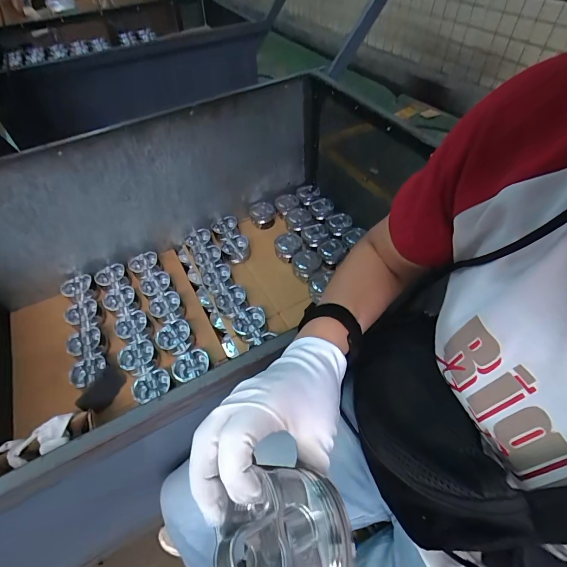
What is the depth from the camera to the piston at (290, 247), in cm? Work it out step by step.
Edge pixels: (298, 234), (277, 257)
Actual size across the view ≈ 9.1 cm
Size in pixels = sqrt((298 - 277)^2 + (257 - 234)^2) = 31 px
Focal length ≈ 340 px
Distance from the camera = focal length * actual size / size in pixels = 340 * 9.1 / 31 = 99.8 cm
